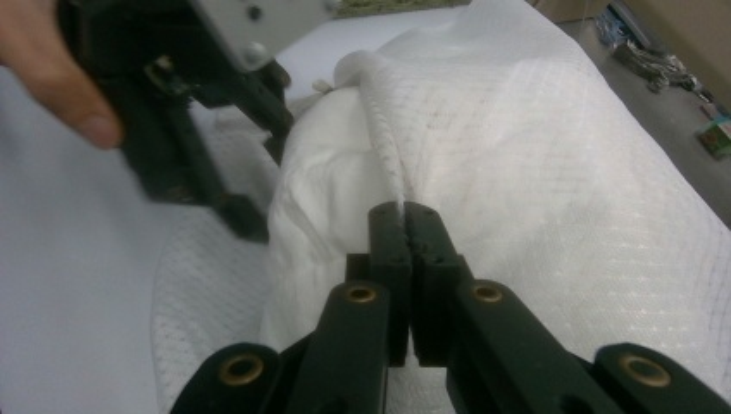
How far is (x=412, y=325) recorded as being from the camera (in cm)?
8.4

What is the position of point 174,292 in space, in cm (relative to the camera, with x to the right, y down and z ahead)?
(-10.7, 4.8, 21.0)

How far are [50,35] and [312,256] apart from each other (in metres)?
0.12

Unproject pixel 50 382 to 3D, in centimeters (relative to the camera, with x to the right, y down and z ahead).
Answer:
(-15.4, 8.6, 18.3)

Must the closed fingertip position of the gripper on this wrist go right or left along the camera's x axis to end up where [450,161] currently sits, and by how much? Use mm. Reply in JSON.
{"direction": "right", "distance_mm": 29}

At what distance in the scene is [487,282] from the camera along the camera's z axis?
2.93 inches

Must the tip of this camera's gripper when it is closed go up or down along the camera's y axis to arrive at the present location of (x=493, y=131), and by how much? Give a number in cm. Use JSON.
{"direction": "up", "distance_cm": 4.1}

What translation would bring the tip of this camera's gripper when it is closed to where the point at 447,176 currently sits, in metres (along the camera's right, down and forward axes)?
(0.027, -0.019, 0.049)

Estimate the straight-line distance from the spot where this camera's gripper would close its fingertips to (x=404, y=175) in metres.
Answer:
0.04

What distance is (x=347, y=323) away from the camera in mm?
64

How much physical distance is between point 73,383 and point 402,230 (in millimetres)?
196

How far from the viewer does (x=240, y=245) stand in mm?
227

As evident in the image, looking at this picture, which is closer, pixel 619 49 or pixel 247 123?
pixel 247 123

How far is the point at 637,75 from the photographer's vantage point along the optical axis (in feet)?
5.36

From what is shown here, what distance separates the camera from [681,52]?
3.798 feet

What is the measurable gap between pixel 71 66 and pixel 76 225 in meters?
0.12

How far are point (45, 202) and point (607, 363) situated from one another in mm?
275

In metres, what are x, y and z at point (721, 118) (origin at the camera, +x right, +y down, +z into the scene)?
(1.415, -0.351, 1.479)

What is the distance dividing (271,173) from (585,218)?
19.0 centimetres

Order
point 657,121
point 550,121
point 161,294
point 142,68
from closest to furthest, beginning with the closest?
point 142,68, point 550,121, point 161,294, point 657,121

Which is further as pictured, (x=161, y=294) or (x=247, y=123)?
(x=247, y=123)

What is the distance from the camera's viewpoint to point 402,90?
16.3 centimetres

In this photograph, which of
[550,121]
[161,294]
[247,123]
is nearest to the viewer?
[550,121]

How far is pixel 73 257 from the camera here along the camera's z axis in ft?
0.68

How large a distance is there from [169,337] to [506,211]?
183 millimetres

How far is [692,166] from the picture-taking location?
1491 mm

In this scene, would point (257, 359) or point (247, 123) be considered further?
point (247, 123)
